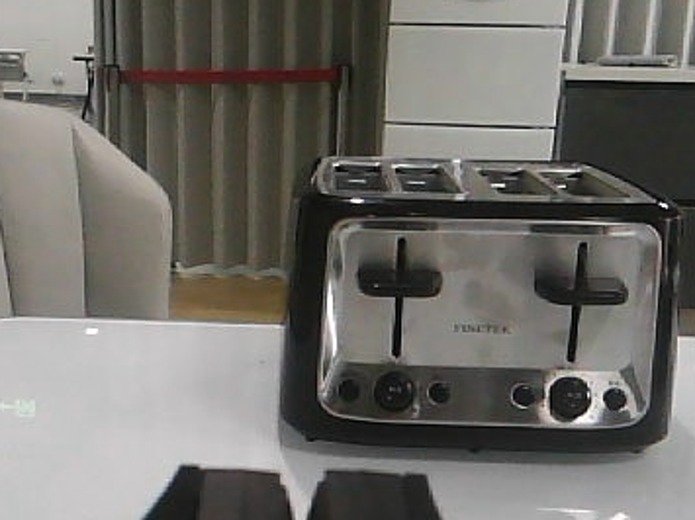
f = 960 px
- Planning a pinch grasp on the toaster near (482, 302): how wide is it?
- 0.252 m
